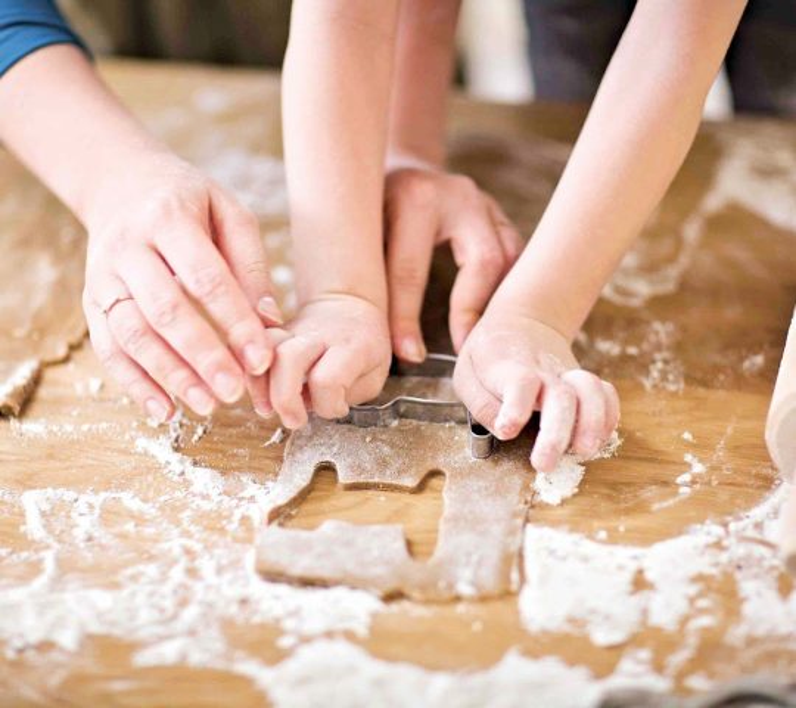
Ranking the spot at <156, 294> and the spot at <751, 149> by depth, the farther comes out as the spot at <751, 149>.
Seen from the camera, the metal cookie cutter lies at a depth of 85.3 cm.
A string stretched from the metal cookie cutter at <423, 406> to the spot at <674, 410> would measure 14.0 cm.
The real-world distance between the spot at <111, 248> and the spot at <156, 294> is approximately 5.2 cm.
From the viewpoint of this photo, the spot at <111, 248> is 84.9 cm away.
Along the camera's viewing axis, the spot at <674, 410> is 87.6 cm out.
